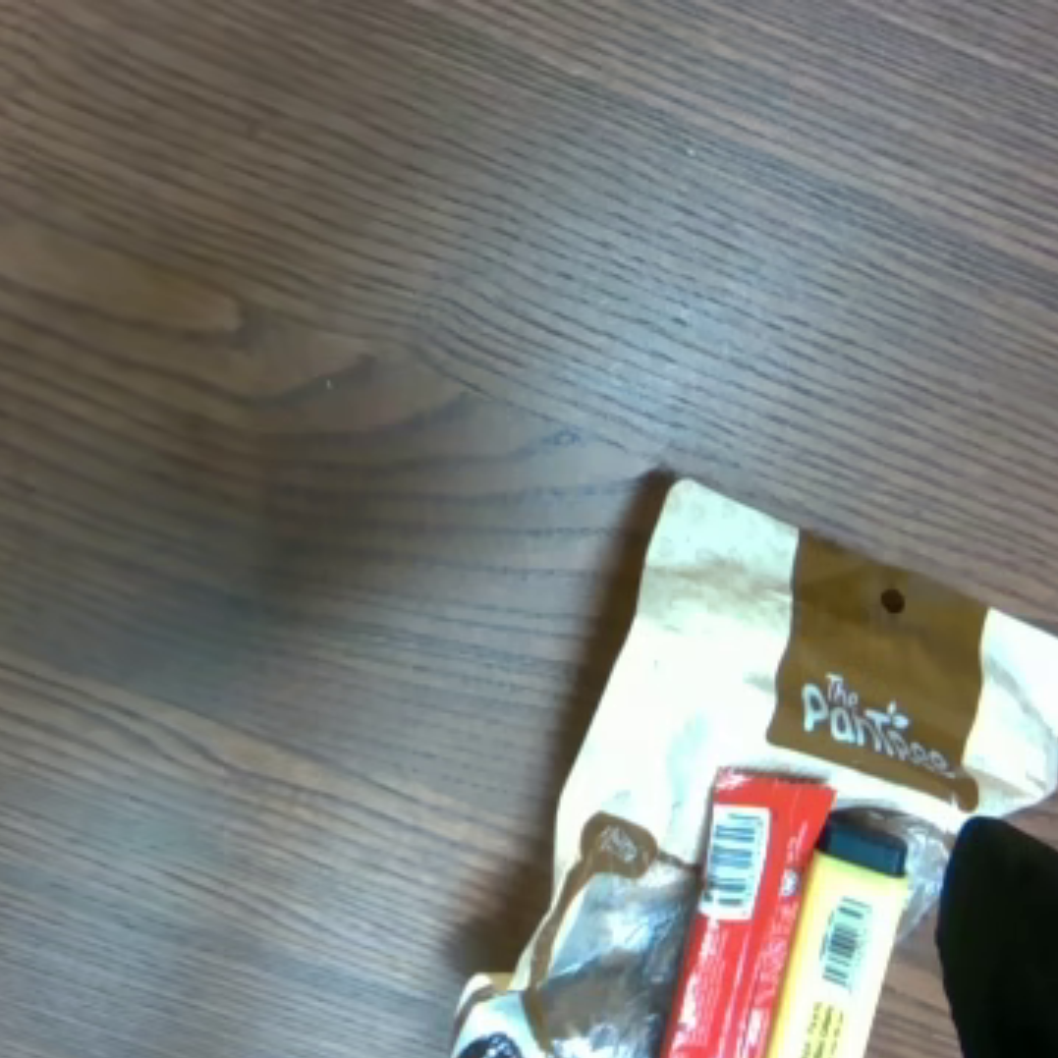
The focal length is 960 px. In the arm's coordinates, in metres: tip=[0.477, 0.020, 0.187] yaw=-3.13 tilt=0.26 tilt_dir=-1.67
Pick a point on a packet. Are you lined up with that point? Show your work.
Packet: pixel (814, 667)
Going straight down, the gripper lands at: (394, 518)
Error right in the picture ≈ 0.116 m
Error up in the picture ≈ -0.034 m
Picture right, in the arm's axes = (cos(yaw), sin(yaw)) = (cos(-3.13), sin(-3.13)) = (-1.000, -0.012)
Picture up, in the arm's axes = (-sin(yaw), cos(yaw)) = (0.012, -1.000)
Move = error right * picture right + error up * picture up = 0.116 * (-1.000, -0.012) + (-0.034) * (0.012, -1.000) = (-0.116, 0.033) m
Target = tip + move = (0.477, 0.020) + (-0.116, 0.033) = (0.361, 0.053) m
Distance to move = sqrt((-0.116)^2 + 0.033^2) = 0.121 m
Lined up (within 0.02 m)? 0.121 >= 0.02, so no
